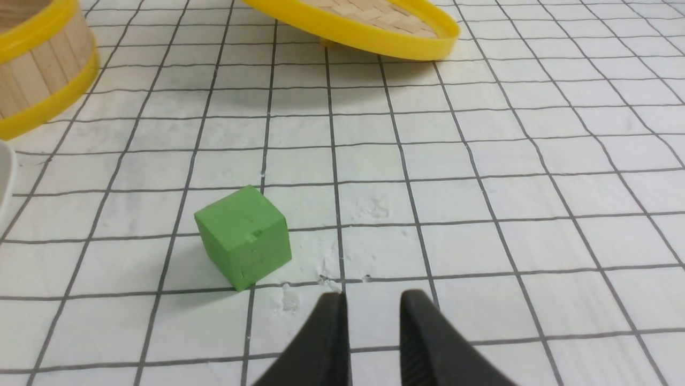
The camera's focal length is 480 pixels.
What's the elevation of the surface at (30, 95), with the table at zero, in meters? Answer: 0.023 m
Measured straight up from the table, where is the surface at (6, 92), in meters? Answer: 0.033 m
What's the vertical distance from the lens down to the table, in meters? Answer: 0.212 m
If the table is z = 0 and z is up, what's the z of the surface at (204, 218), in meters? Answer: 0.035 m
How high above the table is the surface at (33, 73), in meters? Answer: 0.036 m
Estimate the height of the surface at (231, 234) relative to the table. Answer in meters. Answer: 0.034 m
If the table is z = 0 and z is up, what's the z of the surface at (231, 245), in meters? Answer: 0.034 m
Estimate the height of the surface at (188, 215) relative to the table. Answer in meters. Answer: 0.000 m
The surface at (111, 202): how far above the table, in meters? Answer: 0.000 m
